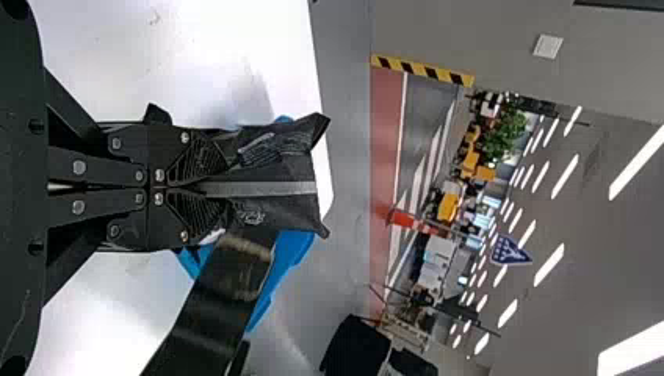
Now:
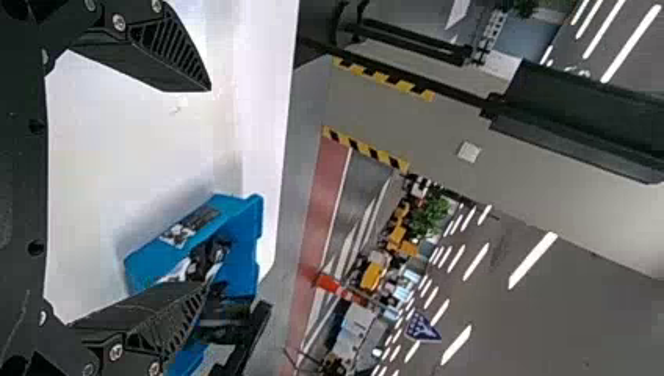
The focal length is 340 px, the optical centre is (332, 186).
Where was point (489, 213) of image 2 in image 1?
[576, 121]
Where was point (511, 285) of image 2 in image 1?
[612, 195]
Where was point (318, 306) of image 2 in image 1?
[397, 242]
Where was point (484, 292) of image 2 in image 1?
[578, 207]
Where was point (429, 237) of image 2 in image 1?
[507, 159]
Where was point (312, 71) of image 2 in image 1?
out of view
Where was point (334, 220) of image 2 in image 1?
[399, 155]
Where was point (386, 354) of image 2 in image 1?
[472, 281]
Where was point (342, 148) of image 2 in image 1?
[395, 75]
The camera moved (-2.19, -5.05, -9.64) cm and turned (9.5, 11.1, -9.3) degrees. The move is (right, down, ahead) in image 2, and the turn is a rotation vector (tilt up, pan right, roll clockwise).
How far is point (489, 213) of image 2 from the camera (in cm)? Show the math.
In image 1: (576, 121)
Lens distortion: small
Without the rotation = (576, 121) rotated by (-9.5, -11.1, 9.3) degrees = (488, 212)
Parallax in x = 488 - 489 = -1 px, too small to triangulate
Depth ~ 722.4 cm
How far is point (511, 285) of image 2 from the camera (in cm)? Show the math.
In image 1: (612, 195)
Lens distortion: small
Without the rotation = (612, 195) rotated by (-9.5, -11.1, 9.3) degrees = (513, 284)
Parallax in x = 513 - 511 = 2 px, too small to triangulate
Depth ~ 486.1 cm
